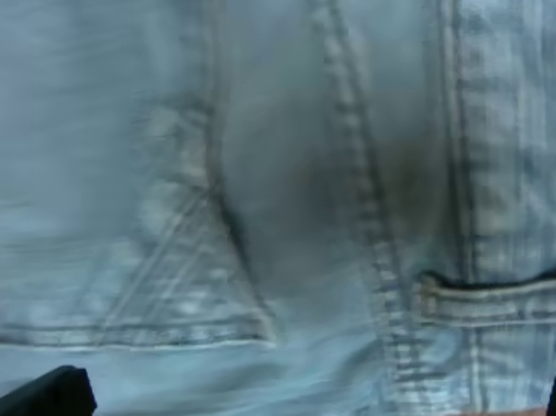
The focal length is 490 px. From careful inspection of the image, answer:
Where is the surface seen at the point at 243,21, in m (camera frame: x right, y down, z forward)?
(-0.009, -0.049, 0.130)

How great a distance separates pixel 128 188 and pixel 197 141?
0.094 feet

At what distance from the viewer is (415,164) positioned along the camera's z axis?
0.12 m

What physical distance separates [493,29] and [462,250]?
0.178 feet

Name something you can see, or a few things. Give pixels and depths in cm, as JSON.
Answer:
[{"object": "shorts", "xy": [293, 141], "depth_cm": 13.3}]

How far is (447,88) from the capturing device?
116 mm

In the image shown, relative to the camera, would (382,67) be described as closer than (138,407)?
Yes

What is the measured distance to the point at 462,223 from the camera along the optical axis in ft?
0.40

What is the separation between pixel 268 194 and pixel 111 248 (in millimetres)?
58

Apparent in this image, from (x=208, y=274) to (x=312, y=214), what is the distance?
3.7 cm

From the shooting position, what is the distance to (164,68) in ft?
0.47

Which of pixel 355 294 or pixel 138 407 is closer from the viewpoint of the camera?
pixel 355 294

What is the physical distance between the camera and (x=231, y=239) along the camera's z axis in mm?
144

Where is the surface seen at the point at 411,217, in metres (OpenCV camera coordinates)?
(0.035, 0.002, 0.128)

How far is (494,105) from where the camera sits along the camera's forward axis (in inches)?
4.42

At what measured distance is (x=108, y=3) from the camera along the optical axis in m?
0.14

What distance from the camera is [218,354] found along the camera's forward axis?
0.16m

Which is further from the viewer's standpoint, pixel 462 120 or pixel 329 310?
pixel 329 310
